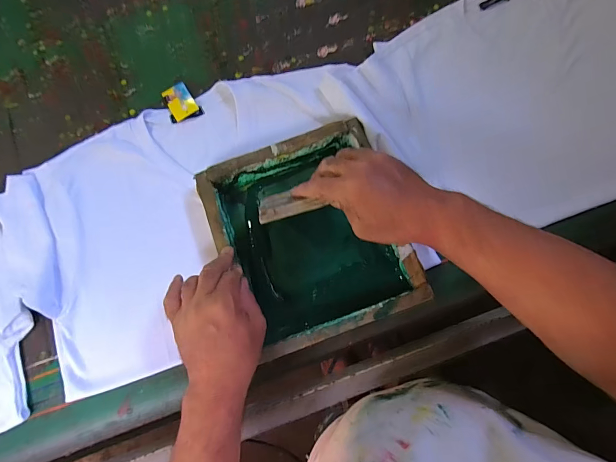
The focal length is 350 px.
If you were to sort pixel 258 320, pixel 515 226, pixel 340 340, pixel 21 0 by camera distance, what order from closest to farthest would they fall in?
1. pixel 515 226
2. pixel 258 320
3. pixel 340 340
4. pixel 21 0

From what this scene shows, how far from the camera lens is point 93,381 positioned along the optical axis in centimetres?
45.7

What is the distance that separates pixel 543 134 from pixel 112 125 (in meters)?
0.653

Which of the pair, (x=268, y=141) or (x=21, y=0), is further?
(x=21, y=0)

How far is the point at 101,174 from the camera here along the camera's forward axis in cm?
52.1

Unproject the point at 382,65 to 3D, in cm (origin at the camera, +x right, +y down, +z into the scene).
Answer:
(11.3, -25.0, 52.5)

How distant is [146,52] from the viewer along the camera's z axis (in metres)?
0.568

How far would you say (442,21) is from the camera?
1.794 feet

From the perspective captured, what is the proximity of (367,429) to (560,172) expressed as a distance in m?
0.450

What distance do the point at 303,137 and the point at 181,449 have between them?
0.383m

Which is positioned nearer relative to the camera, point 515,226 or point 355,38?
point 515,226

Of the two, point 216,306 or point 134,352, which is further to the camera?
point 134,352

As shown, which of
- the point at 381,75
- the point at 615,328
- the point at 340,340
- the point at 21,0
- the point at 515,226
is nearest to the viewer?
the point at 615,328

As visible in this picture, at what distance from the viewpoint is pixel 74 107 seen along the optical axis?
55.1 cm

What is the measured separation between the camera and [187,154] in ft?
1.708

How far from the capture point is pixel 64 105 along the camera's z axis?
0.553 m

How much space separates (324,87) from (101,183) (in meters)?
0.362

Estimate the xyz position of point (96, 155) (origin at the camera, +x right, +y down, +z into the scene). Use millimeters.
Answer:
(-320, -115, 525)

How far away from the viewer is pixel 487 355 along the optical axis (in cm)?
68.9

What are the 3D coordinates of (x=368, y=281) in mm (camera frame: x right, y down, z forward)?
(81, 67, 465)

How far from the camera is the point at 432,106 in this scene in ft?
1.727

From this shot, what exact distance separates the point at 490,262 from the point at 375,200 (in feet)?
0.404

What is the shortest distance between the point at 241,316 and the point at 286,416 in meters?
0.183
